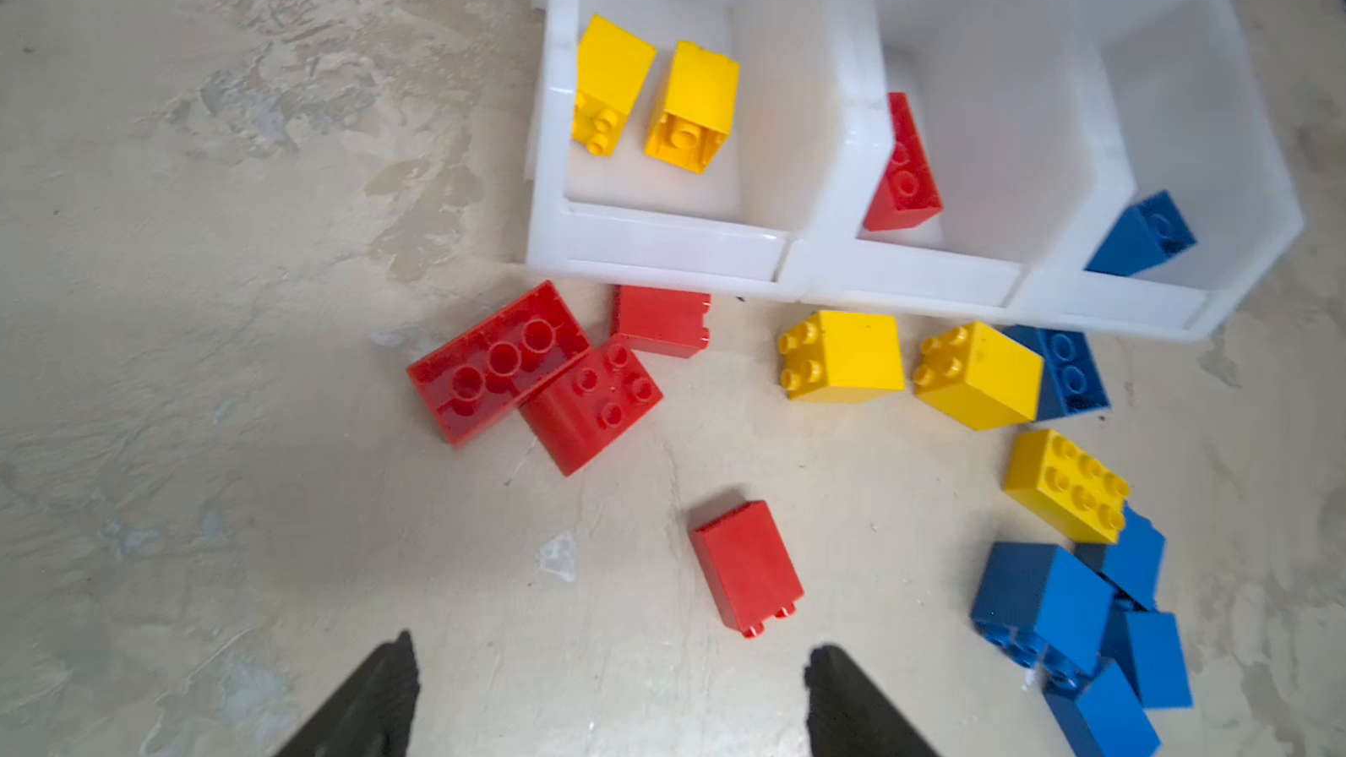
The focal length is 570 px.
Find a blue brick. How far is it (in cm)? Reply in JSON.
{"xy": [1100, 716], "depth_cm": 24.4}
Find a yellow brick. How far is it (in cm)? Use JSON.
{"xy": [976, 378], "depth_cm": 25.3}
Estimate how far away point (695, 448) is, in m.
0.245
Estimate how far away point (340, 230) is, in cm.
23.1
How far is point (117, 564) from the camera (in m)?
0.186
